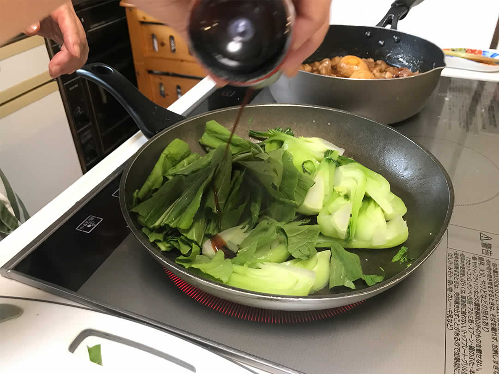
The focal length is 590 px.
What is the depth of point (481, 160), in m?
0.641
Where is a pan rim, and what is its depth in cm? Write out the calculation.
Location: (286, 298)
Opposite edges: (122, 213), (443, 232)
Apparent size = sqrt((443 - 122)^2 + (232 - 213)^2) = 322 px
Real size: about 23.1 cm
Depth = focal length * real size / apparent size = 590 * 23.1 / 322 = 42.3 cm
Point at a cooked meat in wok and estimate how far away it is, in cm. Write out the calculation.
Location: (356, 68)
Opposite edges: (301, 65), (418, 72)
Apparent size = sqrt((418 - 301)^2 + (72 - 65)^2) = 117 px
Real size: about 14.1 cm
Depth = focal length * real size / apparent size = 590 * 14.1 / 117 = 71.1 cm
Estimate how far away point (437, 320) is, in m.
0.456
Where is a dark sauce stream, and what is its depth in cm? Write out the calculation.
Location: (228, 147)
Opposite edges: (213, 247), (247, 88)
Apparent size = sqrt((247 - 213)^2 + (247 - 88)^2) = 163 px
Real size: about 12.8 cm
Depth = focal length * real size / apparent size = 590 * 12.8 / 163 = 46.3 cm
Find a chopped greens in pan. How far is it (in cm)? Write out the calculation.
Location: (269, 212)
Opposite edges: (135, 194), (406, 230)
Apparent size = sqrt((406 - 135)^2 + (230 - 194)^2) = 273 px
Real size: about 24.0 cm
Depth = focal length * real size / apparent size = 590 * 24.0 / 273 = 51.9 cm
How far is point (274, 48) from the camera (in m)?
0.411
